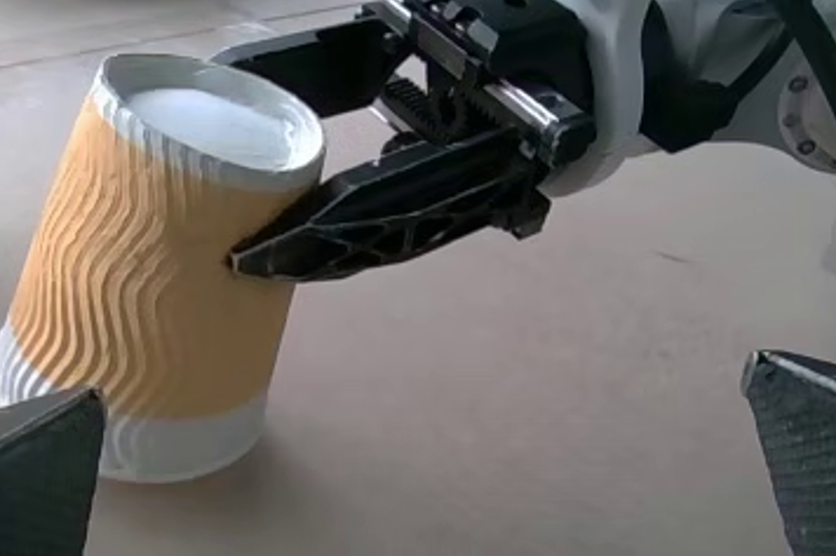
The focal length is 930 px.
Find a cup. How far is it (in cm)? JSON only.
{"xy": [189, 151], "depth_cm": 18.6}
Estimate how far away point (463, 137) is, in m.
0.235
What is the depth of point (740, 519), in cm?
29.9
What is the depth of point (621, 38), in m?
0.224
